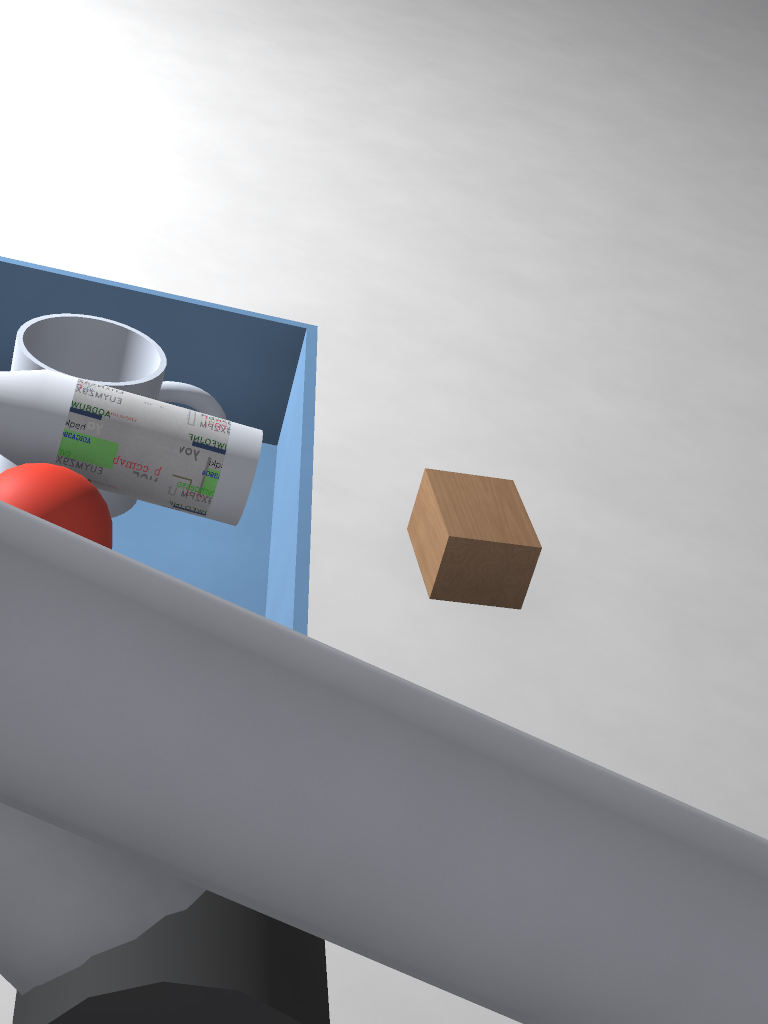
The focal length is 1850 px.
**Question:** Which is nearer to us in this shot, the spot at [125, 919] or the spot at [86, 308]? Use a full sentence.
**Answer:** In the depth comparison of the spot at [125, 919] and the spot at [86, 308], the closer one is the spot at [125, 919].

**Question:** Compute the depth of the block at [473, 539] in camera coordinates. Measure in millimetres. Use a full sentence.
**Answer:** From where the picture was taken, the block at [473, 539] is about 904 mm away.

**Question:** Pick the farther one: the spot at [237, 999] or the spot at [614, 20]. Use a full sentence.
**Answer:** Between the spot at [237, 999] and the spot at [614, 20], the greater distance from the camera belongs to the spot at [614, 20].

